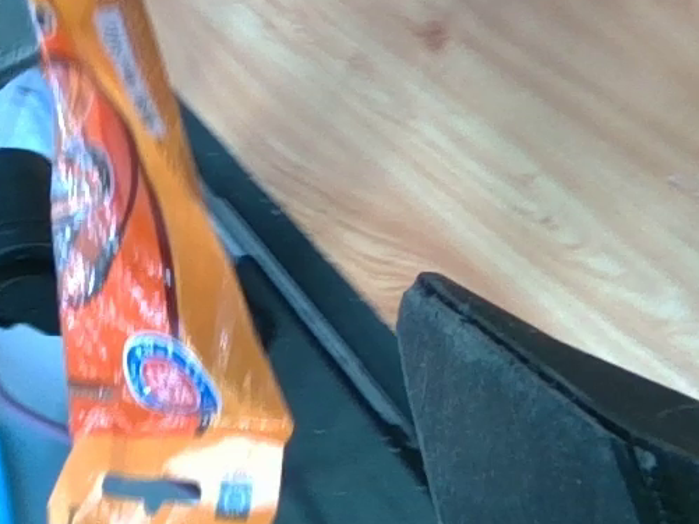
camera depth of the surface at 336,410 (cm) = 43.3
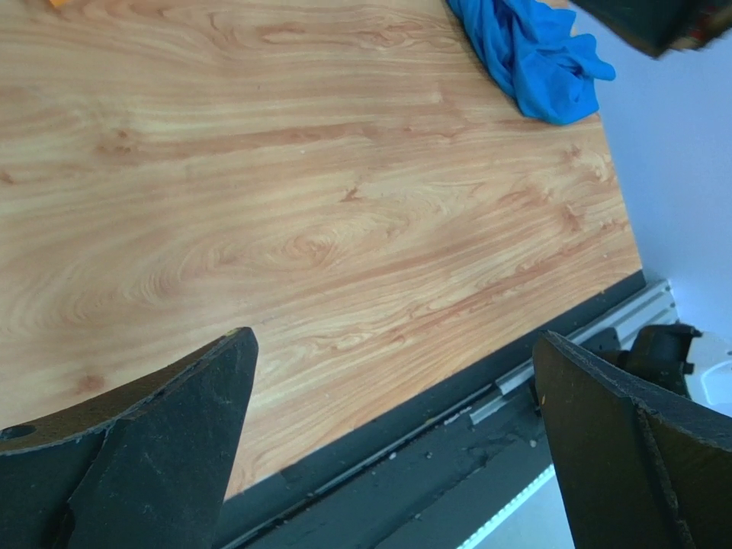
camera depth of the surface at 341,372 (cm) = 44.1
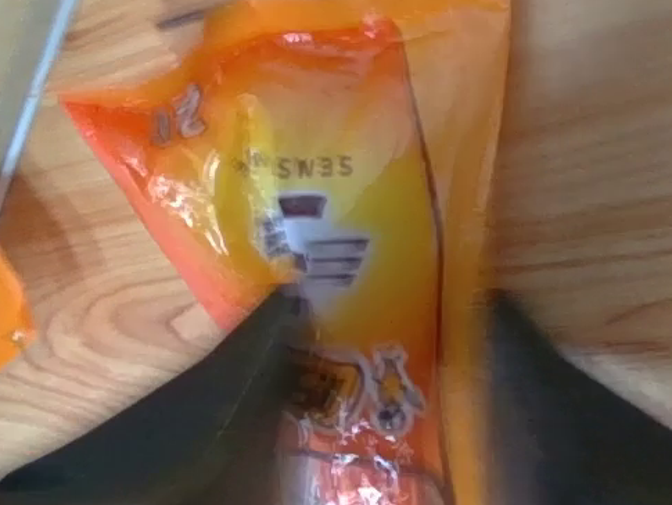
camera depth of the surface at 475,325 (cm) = 13.6
